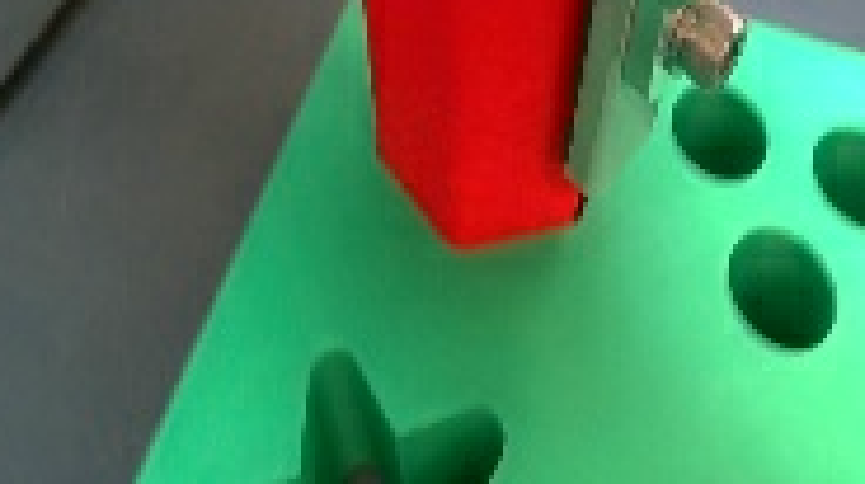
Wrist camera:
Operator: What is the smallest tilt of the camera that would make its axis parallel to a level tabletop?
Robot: 58°
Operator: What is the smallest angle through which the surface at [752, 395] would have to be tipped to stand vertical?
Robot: 88°
